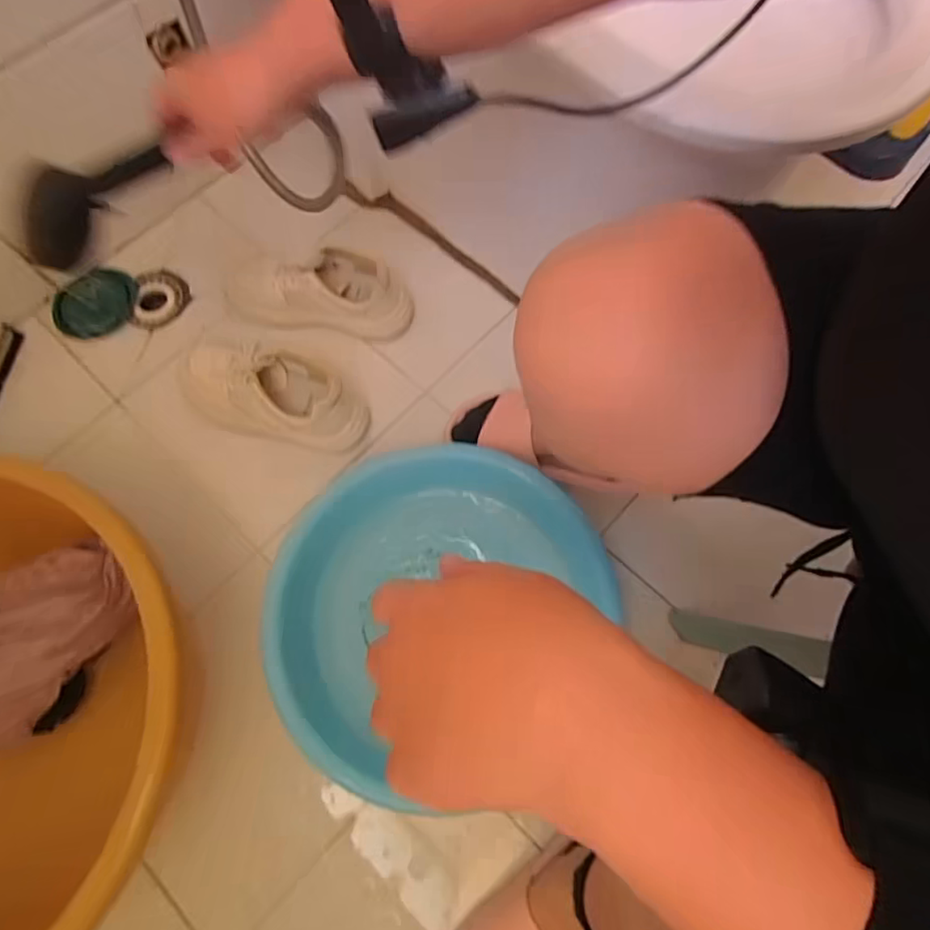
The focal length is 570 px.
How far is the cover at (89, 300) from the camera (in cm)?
83.0
